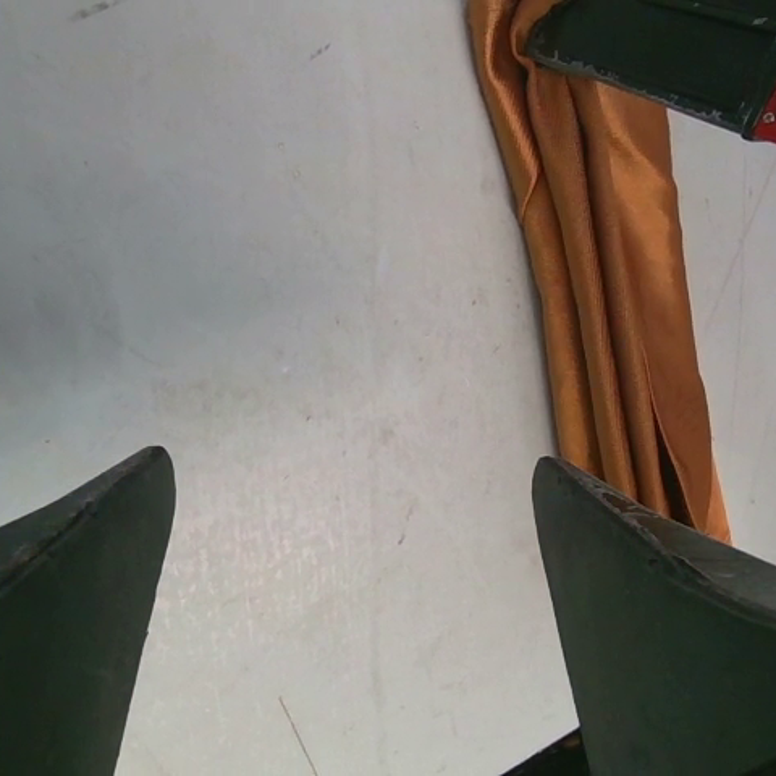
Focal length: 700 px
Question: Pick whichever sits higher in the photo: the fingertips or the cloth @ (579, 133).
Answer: The cloth @ (579, 133).

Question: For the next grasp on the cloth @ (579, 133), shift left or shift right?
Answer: Right.

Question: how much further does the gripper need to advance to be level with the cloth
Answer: 13.4 centimeters.

